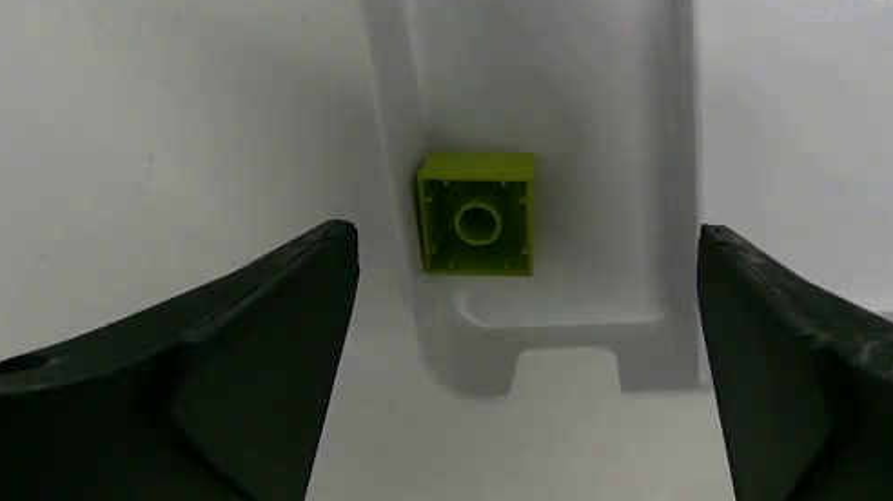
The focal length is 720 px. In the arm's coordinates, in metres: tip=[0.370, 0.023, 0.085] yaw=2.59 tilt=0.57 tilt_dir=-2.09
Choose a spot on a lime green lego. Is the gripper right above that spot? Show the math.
Lime green lego: pixel (476, 196)
Going straight down, the gripper lands at: (536, 150)
Error right in the image ≈ -0.016 m
Error up in the image ≈ -0.011 m
Image right, in the arm's axes = (cos(yaw), sin(yaw)) = (cos(2.59), sin(2.59)) = (-0.852, 0.524)
Image up, in the arm's axes = (-sin(yaw), cos(yaw)) = (-0.524, -0.852)
Move = error right * image right + error up * image up = -0.016 * (-0.852, 0.524) + (-0.011) * (-0.524, -0.852) = (0.019, 0.001) m
New position = tip + move = (0.370, 0.023) + (0.019, 0.001) = (0.389, 0.024) m
Distance to move = sqrt(0.019^2 + 0.001^2) = 0.019 m
Lined up (within 0.02 m)? 0.019 < 0.02, so yes
